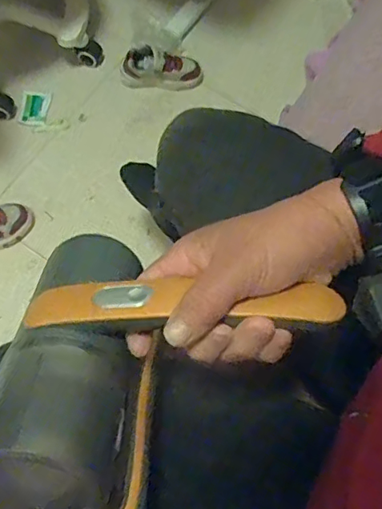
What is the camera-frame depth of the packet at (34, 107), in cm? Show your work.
Edge pixels: (38, 92), (31, 125)
Real size across the line of sight ≈ 8.3 cm
Apparent size = sqrt((38 - 31)^2 + (125 - 92)^2) = 34 px
Focal length ≈ 530 px
Distance = focal length * real size / apparent size = 530 * 8.3 / 34 = 129.4 cm
